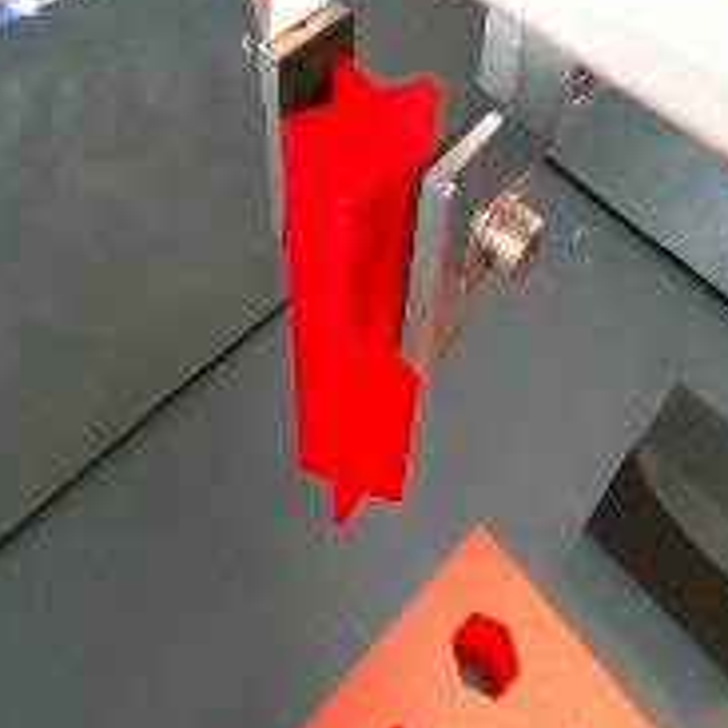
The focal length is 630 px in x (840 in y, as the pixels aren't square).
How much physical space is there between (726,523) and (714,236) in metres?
0.197

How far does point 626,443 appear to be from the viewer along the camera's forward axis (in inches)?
18.34

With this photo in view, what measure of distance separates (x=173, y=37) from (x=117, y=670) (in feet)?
1.019

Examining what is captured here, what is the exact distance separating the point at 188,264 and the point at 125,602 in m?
0.180

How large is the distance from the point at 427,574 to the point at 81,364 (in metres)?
0.247

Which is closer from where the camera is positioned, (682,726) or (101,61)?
(682,726)

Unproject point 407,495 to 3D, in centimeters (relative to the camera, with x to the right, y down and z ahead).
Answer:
(2.9, 6.7, 42.6)

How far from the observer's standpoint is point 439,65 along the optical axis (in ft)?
1.900

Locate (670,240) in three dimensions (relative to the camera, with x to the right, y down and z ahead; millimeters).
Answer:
(269, -81, 565)

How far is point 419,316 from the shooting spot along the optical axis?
0.423 ft

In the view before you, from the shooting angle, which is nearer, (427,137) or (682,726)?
(427,137)

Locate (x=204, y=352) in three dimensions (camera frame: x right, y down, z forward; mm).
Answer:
(-117, -6, 454)

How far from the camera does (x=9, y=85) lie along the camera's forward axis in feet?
1.173

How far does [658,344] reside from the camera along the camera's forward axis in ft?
1.701

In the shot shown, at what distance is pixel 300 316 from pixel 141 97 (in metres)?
0.316

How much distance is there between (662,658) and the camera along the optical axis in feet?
1.270

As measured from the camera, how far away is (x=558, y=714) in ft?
1.034

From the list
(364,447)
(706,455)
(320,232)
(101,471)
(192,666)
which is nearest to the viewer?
(320,232)

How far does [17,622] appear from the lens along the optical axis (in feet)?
1.164

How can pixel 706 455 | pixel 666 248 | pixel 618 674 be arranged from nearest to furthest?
pixel 618 674 → pixel 706 455 → pixel 666 248

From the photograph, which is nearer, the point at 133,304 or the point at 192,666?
the point at 192,666

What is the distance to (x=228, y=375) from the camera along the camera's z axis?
46.0cm

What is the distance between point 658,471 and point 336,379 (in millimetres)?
370
